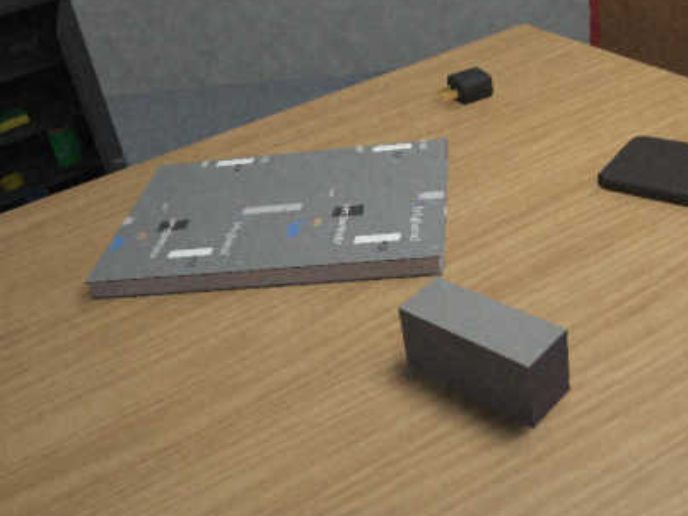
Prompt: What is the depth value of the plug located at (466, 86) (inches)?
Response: roughly 27.0 in

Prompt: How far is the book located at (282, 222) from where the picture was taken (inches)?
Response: roughly 22.1 in

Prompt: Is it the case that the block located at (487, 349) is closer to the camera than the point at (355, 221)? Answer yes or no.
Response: yes

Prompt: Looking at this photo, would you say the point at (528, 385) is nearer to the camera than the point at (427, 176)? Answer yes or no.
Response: yes

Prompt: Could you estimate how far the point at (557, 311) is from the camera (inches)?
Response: roughly 18.1 in

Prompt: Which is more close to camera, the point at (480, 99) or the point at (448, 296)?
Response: the point at (448, 296)

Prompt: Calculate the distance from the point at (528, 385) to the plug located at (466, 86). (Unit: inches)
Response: roughly 14.4 in

